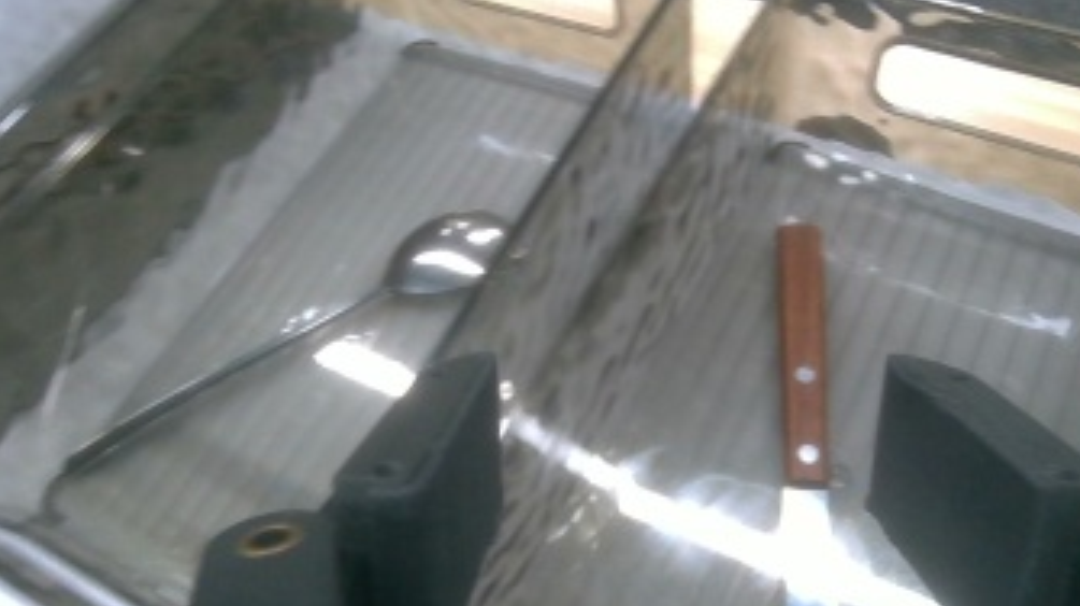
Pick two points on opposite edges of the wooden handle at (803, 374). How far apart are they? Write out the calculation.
True span ~ 9.4 cm
Opposite edges: (799, 223), (807, 484)
Span in pixels = sqrt((807 - 799)**2 + (484 - 223)**2) = 261 px
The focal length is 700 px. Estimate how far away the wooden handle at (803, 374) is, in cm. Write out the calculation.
Distance from the camera = focal length * true span / span in pixels = 700 * 9.4 / 261 = 25.2 cm
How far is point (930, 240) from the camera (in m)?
0.266
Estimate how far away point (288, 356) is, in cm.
26.8
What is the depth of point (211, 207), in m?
0.276
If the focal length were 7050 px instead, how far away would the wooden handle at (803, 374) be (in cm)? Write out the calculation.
Distance from the camera = focal length * true span / span in pixels = 7050 * 9.4 / 261 = 253.9 cm
